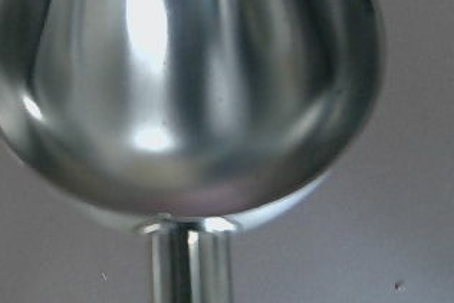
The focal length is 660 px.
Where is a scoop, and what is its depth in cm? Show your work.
Location: (181, 61)
Endpoints: (8, 143), (367, 114)
Size in the image = sqrt((367 - 8)^2 + (143 - 114)^2) = 360 px
True size ≈ 8.1 cm
Distance from the camera = focal length * true size / size in the image = 660 * 8.1 / 360 = 14.8 cm
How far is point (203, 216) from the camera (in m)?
0.13
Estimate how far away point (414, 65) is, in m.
0.39
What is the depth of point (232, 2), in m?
0.14
